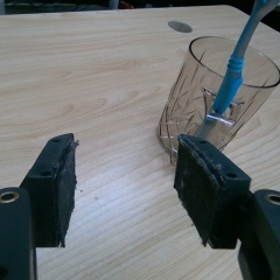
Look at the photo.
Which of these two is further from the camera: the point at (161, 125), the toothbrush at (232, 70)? point at (161, 125)
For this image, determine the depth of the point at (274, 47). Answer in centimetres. 54.7
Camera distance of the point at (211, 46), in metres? 0.250
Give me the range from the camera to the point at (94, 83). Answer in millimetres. 317
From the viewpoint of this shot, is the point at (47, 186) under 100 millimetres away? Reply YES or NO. YES.
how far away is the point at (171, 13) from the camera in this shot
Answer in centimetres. 54.9
